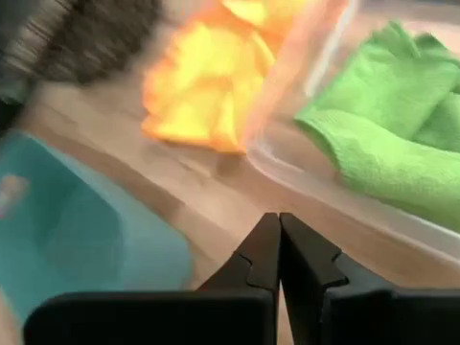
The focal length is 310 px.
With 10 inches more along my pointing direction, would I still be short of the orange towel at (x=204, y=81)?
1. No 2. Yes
2

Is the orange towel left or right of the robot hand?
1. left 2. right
1

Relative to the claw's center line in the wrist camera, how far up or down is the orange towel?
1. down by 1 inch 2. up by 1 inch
2

